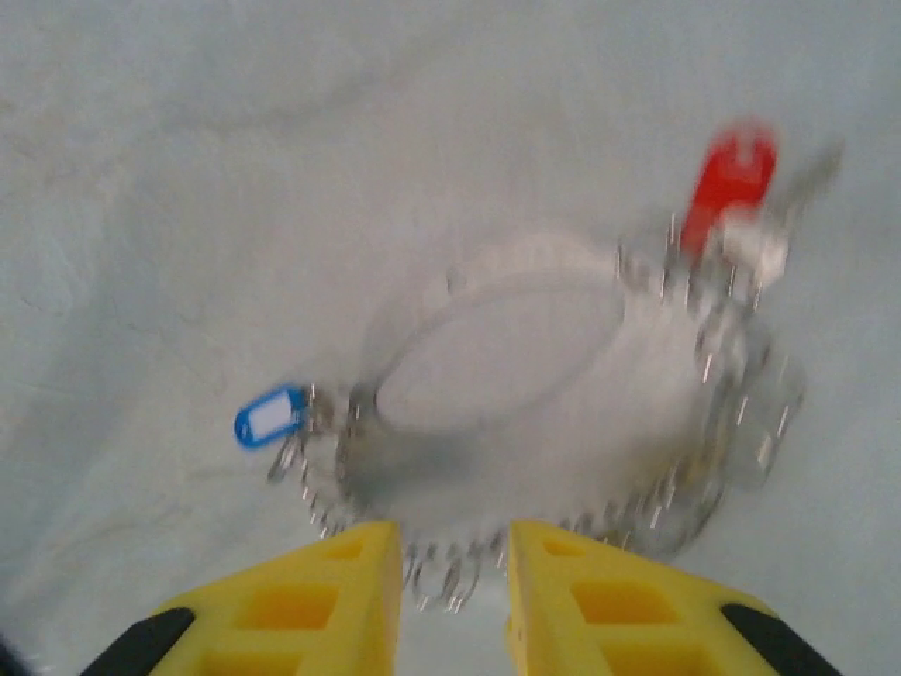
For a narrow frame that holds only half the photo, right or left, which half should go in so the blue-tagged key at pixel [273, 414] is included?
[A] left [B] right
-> A
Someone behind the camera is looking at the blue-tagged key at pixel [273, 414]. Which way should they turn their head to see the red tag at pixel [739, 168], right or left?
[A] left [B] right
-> B
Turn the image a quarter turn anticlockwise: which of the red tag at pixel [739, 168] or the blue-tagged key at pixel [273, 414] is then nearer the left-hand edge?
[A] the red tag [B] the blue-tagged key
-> A
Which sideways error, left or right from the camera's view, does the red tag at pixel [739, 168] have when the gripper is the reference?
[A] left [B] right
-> B
